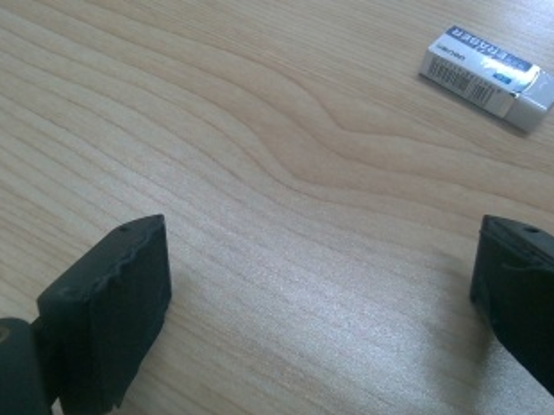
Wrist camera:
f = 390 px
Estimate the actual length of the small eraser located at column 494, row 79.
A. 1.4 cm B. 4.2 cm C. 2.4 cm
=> B
